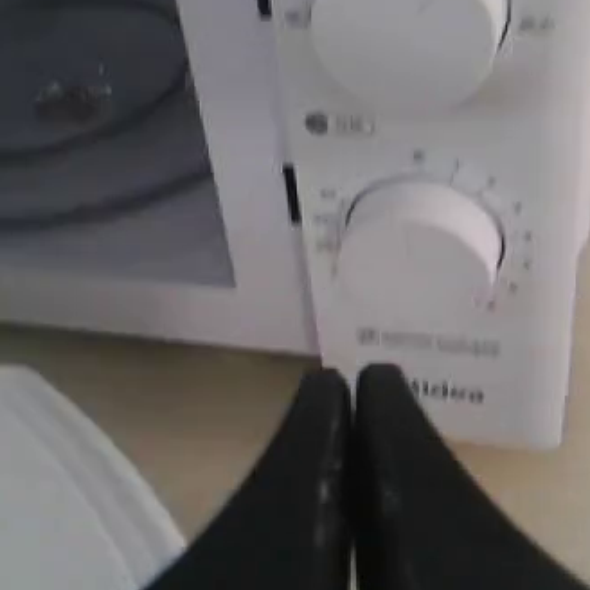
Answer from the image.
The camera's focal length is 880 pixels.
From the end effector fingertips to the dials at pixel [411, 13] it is 10.8 centimetres.
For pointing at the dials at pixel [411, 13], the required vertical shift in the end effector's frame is up.
